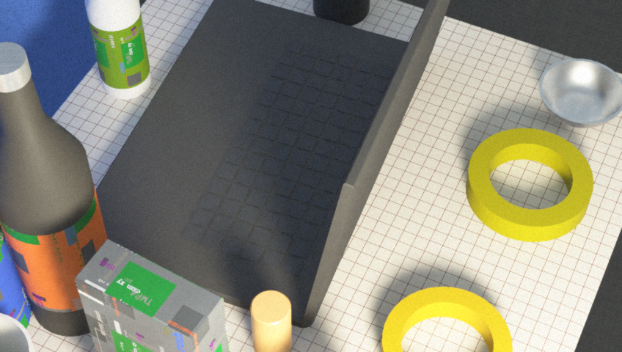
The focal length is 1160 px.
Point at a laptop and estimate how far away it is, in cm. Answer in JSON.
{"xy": [263, 149], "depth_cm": 109.0}
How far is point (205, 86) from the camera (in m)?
1.139
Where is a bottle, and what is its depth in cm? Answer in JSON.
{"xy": [45, 200], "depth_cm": 83.4}
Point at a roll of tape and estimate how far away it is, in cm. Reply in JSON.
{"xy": [519, 217], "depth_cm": 102.9}
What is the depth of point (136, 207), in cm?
105.0
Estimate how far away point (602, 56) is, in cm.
229.5
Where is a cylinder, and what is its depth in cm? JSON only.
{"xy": [271, 322], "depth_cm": 92.0}
